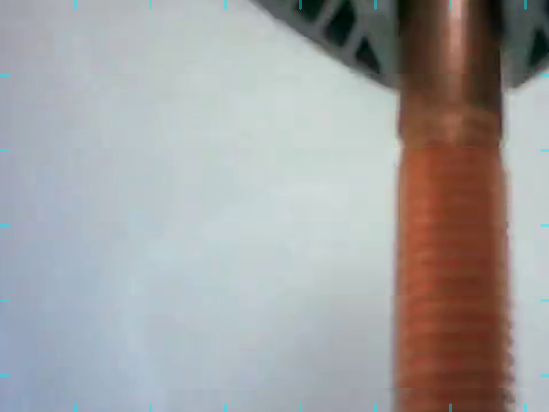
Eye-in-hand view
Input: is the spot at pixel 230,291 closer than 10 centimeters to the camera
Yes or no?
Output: No
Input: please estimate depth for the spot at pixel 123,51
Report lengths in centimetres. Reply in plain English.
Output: The camera sees the spot at pixel 123,51 at a depth of 16.1 centimeters.
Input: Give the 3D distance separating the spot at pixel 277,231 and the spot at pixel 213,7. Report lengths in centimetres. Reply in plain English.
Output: The distance of the spot at pixel 277,231 from the spot at pixel 213,7 is about 7.9 centimeters.
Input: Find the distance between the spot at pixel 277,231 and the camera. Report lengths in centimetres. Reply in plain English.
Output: Along the camera's viewing axis, the spot at pixel 277,231 is 18.9 centimeters out.
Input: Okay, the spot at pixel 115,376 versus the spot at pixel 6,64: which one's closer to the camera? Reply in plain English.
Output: In this photo, of the spot at pixel 115,376 and the spot at pixel 6,64, the one closer to the camera is the spot at pixel 6,64.
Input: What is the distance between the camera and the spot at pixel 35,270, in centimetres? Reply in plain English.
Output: The depth at the spot at pixel 35,270 is 20.5 centimeters.
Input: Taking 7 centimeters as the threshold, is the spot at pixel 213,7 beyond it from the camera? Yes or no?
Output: Yes
